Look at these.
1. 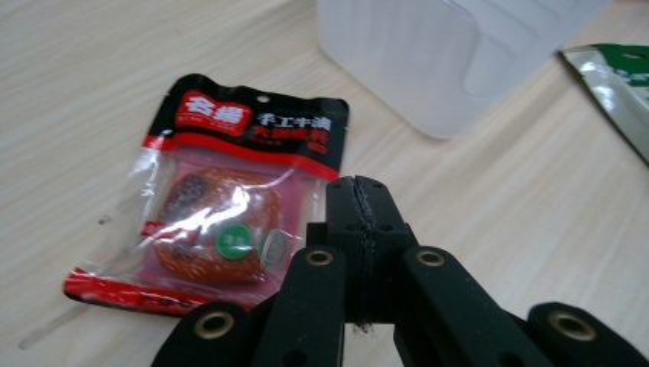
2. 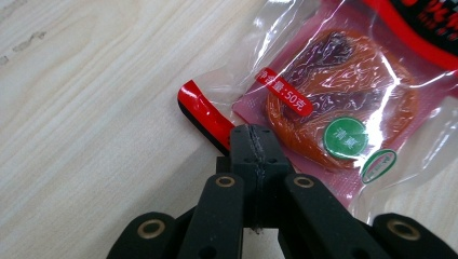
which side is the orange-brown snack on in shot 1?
left
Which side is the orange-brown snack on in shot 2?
right
